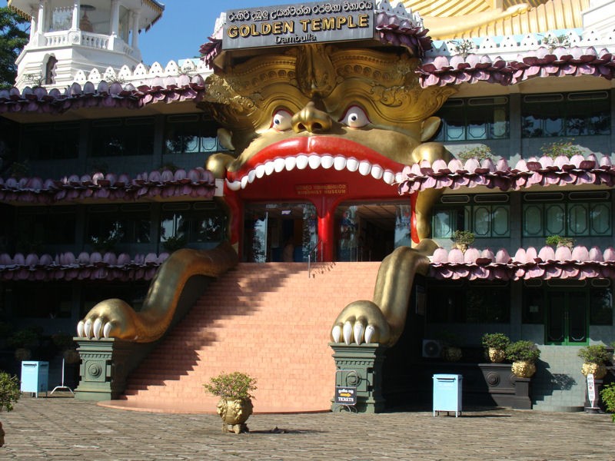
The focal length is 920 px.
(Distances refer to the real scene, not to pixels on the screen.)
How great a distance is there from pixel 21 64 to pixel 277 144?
16.1 metres

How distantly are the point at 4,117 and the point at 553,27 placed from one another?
2039 cm

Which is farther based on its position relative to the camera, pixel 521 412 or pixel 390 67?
pixel 390 67

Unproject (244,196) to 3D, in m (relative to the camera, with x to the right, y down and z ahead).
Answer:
(-2.20, -1.19, 31.81)

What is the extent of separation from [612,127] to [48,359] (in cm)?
1941

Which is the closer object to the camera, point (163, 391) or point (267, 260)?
point (163, 391)

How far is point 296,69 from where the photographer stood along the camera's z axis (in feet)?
96.7

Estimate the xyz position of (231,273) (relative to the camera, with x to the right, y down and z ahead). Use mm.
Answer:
(-2451, 1406, 29625)

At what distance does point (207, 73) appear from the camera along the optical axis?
102 feet

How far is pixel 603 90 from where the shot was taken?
28.4 meters

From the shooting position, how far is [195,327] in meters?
26.4

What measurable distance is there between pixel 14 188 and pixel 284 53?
34.2ft

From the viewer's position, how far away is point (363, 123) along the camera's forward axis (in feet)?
97.6

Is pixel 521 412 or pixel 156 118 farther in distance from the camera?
pixel 156 118

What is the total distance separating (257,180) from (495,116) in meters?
8.23

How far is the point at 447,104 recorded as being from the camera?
2984cm

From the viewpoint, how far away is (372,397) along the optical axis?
21.2 metres

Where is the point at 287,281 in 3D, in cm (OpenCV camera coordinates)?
(-61, 159, 2842)

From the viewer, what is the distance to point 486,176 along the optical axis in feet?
88.9

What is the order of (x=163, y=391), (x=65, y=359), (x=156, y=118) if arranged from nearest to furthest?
(x=163, y=391), (x=65, y=359), (x=156, y=118)

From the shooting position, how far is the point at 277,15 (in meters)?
28.6

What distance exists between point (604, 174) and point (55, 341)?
17.5 metres

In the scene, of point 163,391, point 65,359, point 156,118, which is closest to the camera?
point 163,391
